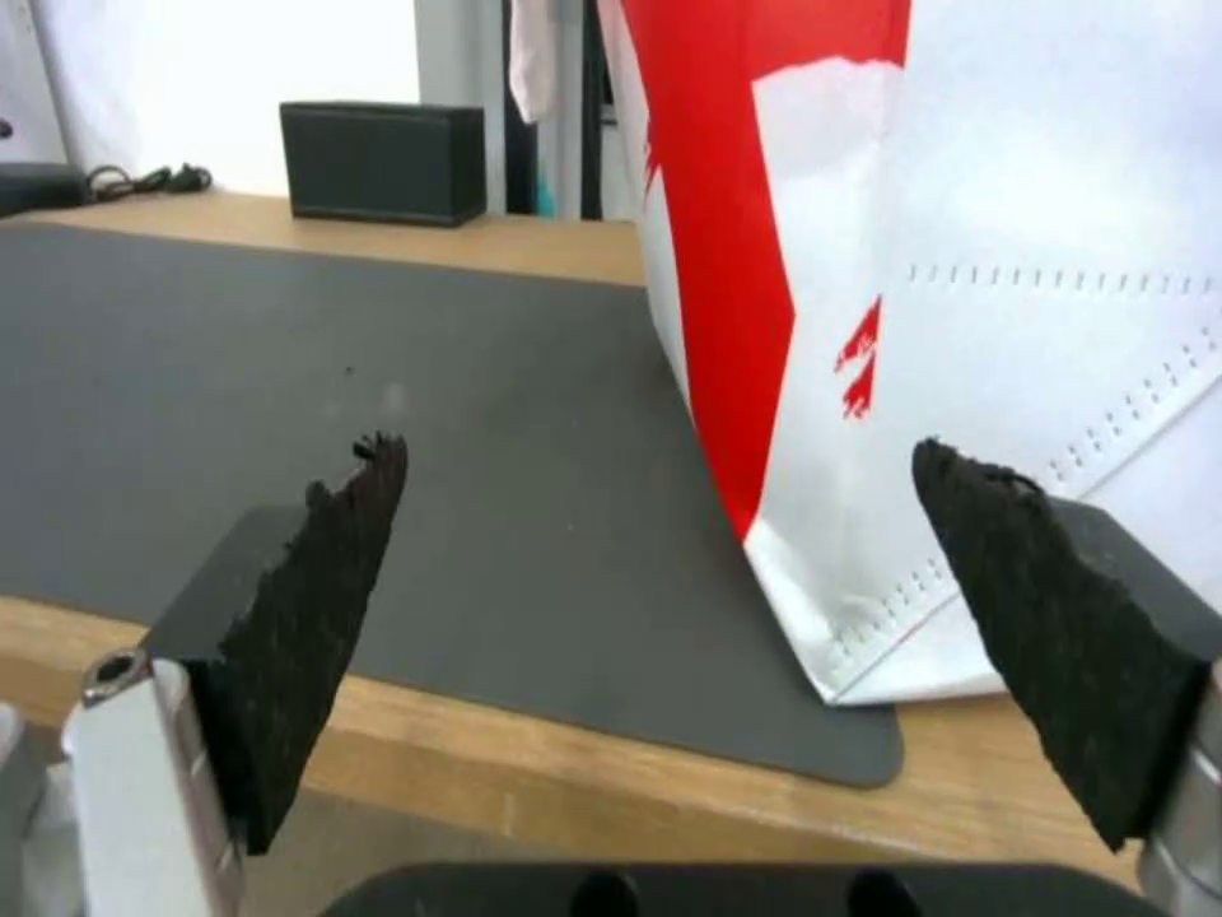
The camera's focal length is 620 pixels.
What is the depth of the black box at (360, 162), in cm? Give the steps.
Physical size ≈ 22.8 cm
Edge pixels: (286, 160), (484, 167)
Size in pixels = √((484 − 286)² + (167 − 160)²) = 198 px
Distance = focal length × physical size ÷ size in pixels = 620 × 22.8 ÷ 198 = 71.4 cm
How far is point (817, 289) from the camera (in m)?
0.181
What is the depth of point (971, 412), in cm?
17.8
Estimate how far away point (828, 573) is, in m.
0.203
